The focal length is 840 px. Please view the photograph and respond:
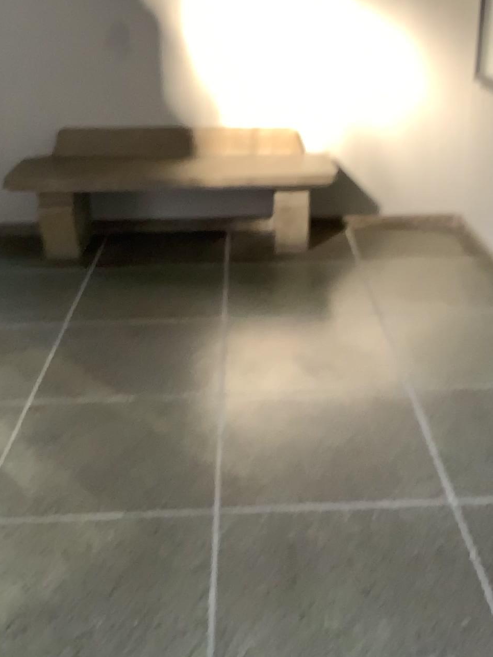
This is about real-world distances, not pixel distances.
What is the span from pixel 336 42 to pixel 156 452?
8.85 ft

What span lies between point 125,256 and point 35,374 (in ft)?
4.34

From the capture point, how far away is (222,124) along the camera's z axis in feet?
15.3

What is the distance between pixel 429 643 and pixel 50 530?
108cm

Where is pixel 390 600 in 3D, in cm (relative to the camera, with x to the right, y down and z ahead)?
(36, 68, 214)

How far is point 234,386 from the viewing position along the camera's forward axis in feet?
10.4

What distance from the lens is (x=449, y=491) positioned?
253cm

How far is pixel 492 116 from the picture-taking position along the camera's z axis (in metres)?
4.10

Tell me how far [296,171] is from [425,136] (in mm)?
856

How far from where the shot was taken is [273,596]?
7.11ft

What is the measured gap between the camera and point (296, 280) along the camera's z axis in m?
4.12

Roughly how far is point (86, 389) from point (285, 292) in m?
1.19

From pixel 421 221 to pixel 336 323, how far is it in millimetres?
1524

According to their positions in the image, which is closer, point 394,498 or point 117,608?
point 117,608

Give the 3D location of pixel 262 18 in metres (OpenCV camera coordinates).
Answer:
(0.08, -1.67, 4.42)

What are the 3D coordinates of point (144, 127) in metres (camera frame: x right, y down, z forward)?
(-0.57, -1.12, 4.65)

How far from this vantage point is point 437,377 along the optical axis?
3.18 m

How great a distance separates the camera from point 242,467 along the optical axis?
269cm

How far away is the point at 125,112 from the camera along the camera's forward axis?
15.2 ft
